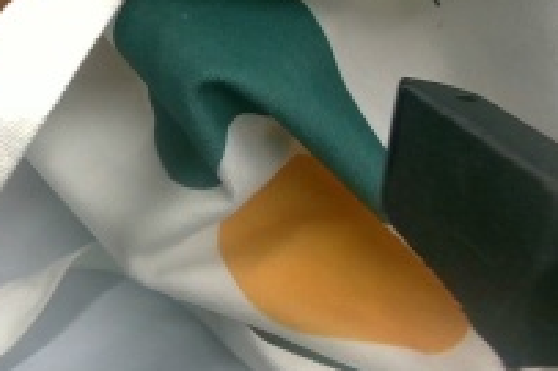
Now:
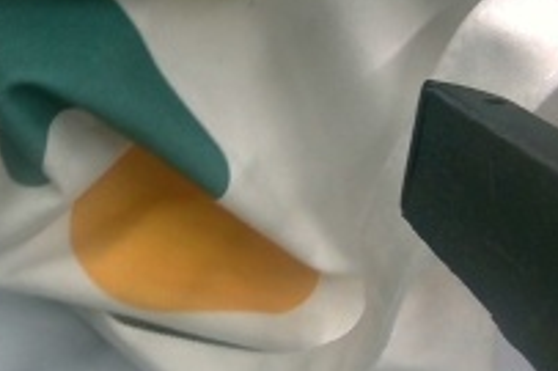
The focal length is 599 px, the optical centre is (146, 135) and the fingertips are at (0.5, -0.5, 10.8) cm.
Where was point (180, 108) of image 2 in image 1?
[363, 124]
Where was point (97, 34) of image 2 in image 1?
[289, 39]
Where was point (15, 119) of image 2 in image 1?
[198, 117]
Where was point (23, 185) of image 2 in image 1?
[185, 186]
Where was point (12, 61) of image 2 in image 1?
[205, 58]
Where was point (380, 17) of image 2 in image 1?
out of view
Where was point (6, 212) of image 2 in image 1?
[167, 212]
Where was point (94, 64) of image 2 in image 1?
[286, 70]
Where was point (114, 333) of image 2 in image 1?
[253, 349]
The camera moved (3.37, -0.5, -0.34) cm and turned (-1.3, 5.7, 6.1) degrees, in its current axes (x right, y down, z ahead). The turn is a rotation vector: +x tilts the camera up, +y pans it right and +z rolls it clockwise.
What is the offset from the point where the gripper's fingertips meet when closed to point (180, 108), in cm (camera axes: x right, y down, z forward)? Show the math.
Match in image 1: (363, 124)
Lens distortion: small
With the camera's turn undone = (363, 124) rotated by (1.3, -5.7, -6.1) degrees = (295, 92)
Disparity in x = 295 − 180 = 115 px
Pixels from centre = 295 − 146 = 149 px
Depth = (focal length × move right − pixels from centre × move ahead) ÷ disparity = (599 × 3.37 − 149 × (-0.34)) ÷ 115 = (2018.63 − (-50.66)) ÷ 115 = 2069.29 ÷ 115 = 18.0 cm
Right of the camera = (x − centre x) × depth ÷ focal length = (180 − 146) × 18.0 ÷ 599 = 1.0 cm
Down from the camera = (y − centre y) × depth ÷ focal length = (108 − 135) × 18.0 ÷ 599 = -0.8 cm
From the fingertips = (right, down, depth) − fingertips = (1.0, -0.8, 18.0) − (0.5, -0.5, 10.8) = (0.5, -0.3, 7.2) cm
Would the fingertips close on that exact spot? no
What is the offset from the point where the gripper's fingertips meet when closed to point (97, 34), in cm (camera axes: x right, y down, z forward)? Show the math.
Match in image 1: (289, 39)
Lens distortion: small
With the camera's turn undone = (289, 39) rotated by (1.3, -5.7, -6.1) degrees = (216, 16)
Disparity in x = 216 − 97 = 119 px
Pixels from centre = 216 − 146 = 70 px
Depth = (focal length × move right − pixels from centre × move ahead) ÷ disparity = (599 × 3.37 − 70 × (-0.34)) ÷ 119 = (2018.63 − (-23.8)) ÷ 119 = 2042.43 ÷ 119 = 17.2 cm
Right of the camera = (x − centre x) × depth ÷ focal length = (97 − 146) × 17.2 ÷ 599 = -1.4 cm
Down from the camera = (y − centre y) × depth ÷ focal length = (34 − 135) × 17.2 ÷ 599 = -2.9 cm
From the fingertips = (right, down, depth) − fingertips = (-1.4, -2.9, 17.2) − (0.5, -0.5, 10.8) = (-1.9, -2.4, 6.4) cm
Would the fingertips close on that exact spot? no
